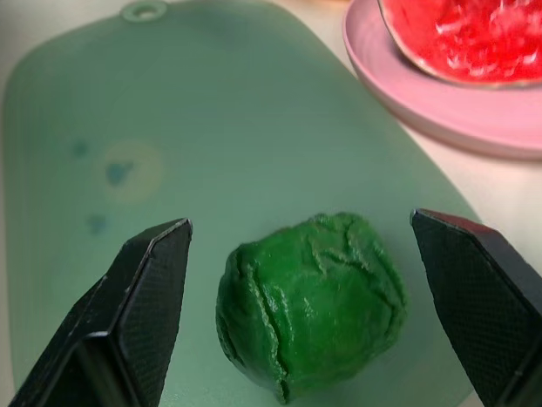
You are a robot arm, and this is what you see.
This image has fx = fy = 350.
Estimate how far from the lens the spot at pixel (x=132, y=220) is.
0.169 meters
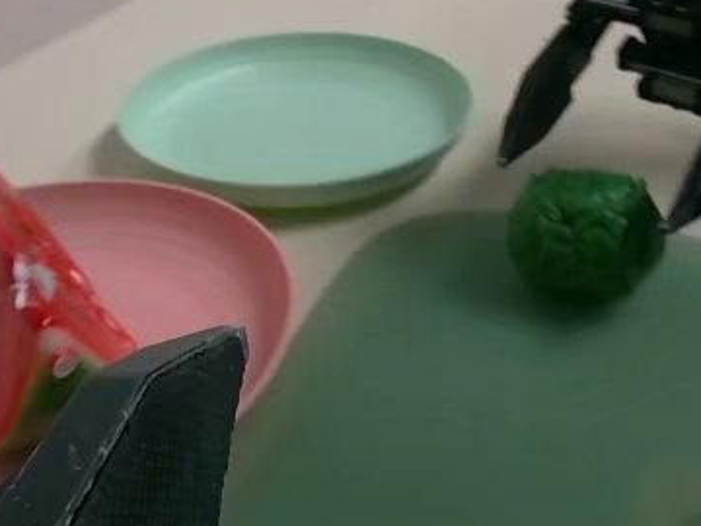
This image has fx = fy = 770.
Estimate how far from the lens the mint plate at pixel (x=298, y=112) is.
0.459 meters
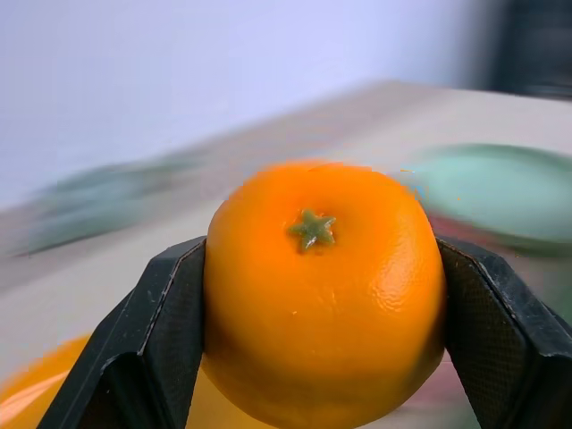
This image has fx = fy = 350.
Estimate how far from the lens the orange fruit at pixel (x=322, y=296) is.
0.072 meters
